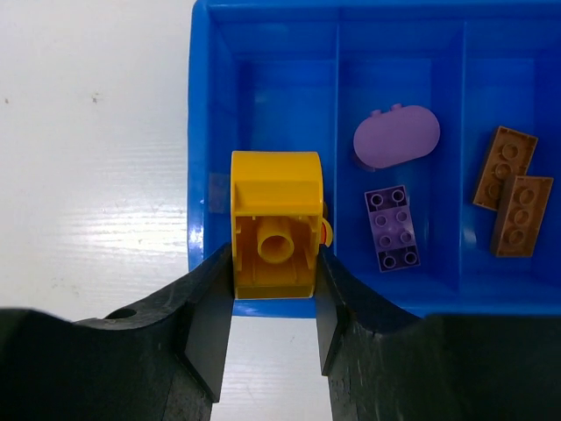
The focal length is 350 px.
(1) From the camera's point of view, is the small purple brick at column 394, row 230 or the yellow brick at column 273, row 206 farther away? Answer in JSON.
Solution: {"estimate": "small purple brick"}
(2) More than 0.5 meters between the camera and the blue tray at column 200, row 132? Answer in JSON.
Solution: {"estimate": false}
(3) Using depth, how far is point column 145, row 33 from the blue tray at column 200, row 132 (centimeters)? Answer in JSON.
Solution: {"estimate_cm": 14.8}
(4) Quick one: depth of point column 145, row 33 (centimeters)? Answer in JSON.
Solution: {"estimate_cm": 29.4}
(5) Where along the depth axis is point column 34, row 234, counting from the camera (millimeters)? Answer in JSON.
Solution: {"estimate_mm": 301}
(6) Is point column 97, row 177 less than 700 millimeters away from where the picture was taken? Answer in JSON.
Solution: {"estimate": true}
